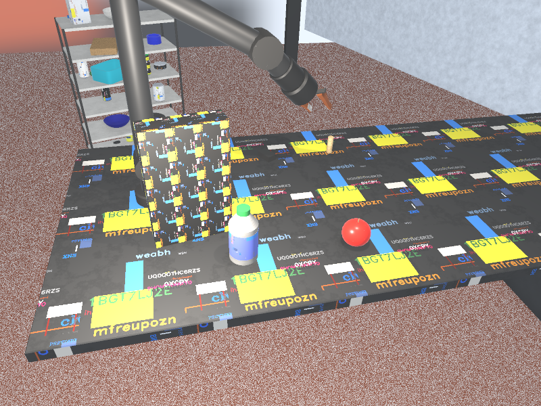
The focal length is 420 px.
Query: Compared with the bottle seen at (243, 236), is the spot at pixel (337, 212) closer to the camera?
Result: No.
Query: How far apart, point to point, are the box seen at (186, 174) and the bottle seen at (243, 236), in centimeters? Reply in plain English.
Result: The direct distance between the box seen at (186, 174) and the bottle seen at (243, 236) works out to 18.0 centimetres.
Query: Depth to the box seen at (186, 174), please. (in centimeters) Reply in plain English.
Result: The depth of the box seen at (186, 174) is 89.3 centimetres.
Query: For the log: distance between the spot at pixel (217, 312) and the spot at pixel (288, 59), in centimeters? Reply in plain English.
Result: The actual distance between the spot at pixel (217, 312) and the spot at pixel (288, 59) is close to 58.4 centimetres.
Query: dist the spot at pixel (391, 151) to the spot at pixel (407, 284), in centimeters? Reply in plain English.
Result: The estimated distance from the spot at pixel (407, 284) to the spot at pixel (391, 151) is 60.3 centimetres.
